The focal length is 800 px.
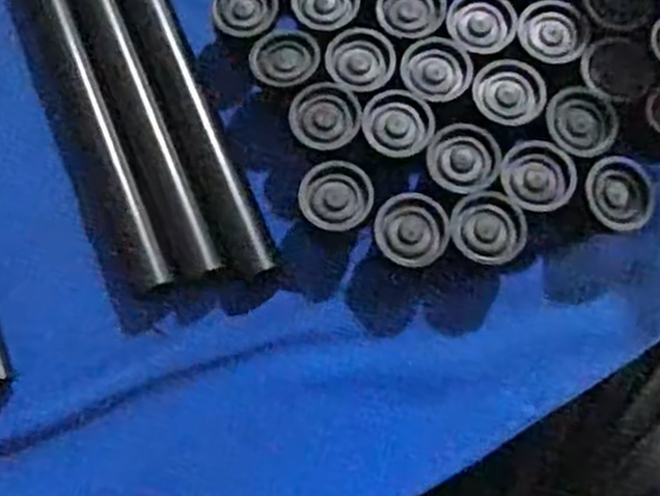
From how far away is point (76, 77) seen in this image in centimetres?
41.3

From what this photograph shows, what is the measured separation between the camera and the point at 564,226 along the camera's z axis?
1.376 ft

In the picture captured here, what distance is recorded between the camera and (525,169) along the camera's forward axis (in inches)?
15.57

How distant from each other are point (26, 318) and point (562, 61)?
0.299m

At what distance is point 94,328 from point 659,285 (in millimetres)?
282

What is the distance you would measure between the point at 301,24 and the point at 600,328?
21.4 cm

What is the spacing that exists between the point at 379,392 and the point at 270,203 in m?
0.108

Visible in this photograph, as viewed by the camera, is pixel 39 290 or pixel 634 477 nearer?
pixel 39 290

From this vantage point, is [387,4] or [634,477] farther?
[634,477]

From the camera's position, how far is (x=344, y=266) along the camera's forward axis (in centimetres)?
41.0

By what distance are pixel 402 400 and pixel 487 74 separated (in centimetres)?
16.8

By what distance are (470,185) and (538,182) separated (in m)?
0.032

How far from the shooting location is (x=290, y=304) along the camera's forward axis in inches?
15.86

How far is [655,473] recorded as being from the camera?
48.5cm

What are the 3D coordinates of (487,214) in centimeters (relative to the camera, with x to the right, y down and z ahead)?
(7.4, -1.6, 39.1)

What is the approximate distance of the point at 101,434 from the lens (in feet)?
1.265

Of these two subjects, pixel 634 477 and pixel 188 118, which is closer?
pixel 188 118

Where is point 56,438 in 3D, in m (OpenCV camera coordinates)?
(-0.134, 0.093, 0.384)

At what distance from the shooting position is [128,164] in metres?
0.401

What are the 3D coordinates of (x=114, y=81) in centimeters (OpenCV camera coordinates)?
(-11.4, -8.8, 41.2)

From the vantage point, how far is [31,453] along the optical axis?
382 mm
